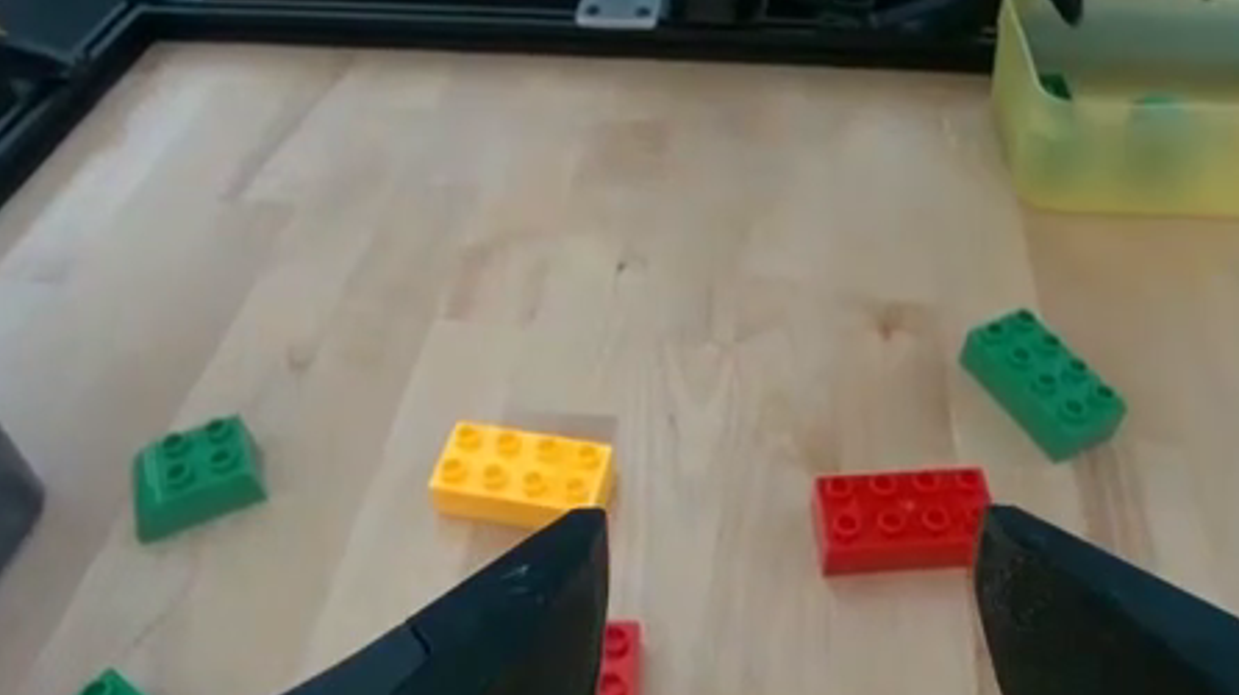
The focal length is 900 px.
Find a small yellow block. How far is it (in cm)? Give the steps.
Location: (518, 476)
Opposite edges: (437, 465), (610, 491)
Span in pixels = sqrt((610 - 437)^2 + (491 - 465)^2) = 175 px
Physical span: about 6.7 cm
Depth = focal length * physical span / span in pixels = 900 * 6.7 / 175 = 34.5 cm
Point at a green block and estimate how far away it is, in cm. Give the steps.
Location: (1018, 360)
Opposite edges: (988, 323), (1098, 441)
Span in pixels = sqrt((1098 - 988)^2 + (441 - 323)^2) = 161 px
Physical span: about 6.7 cm
Depth = focal length * physical span / span in pixels = 900 * 6.7 / 161 = 37.5 cm
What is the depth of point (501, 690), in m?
0.070
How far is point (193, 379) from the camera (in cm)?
39.3
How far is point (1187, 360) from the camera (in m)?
0.401
